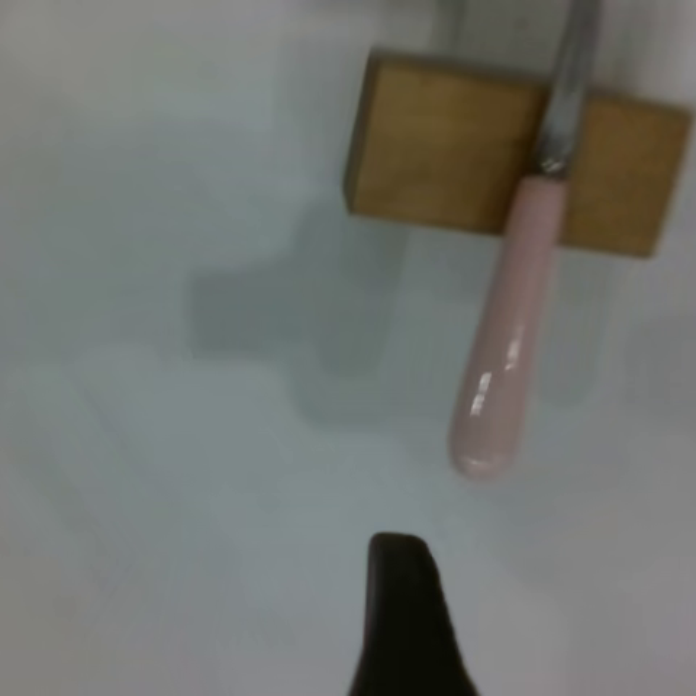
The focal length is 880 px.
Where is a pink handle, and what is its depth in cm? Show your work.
Location: (493, 398)
Endpoints: (476, 478), (537, 177)
Span in the image = sqrt((537 - 476)^2 + (478 - 177)^2) = 307 px
Physical span ≈ 6.2 cm
Distance = focal length * physical span / span in the image = 880 * 6.2 / 307 = 17.8 cm
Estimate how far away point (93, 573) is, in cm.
24.5
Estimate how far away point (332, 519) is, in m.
0.24
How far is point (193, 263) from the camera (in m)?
0.22
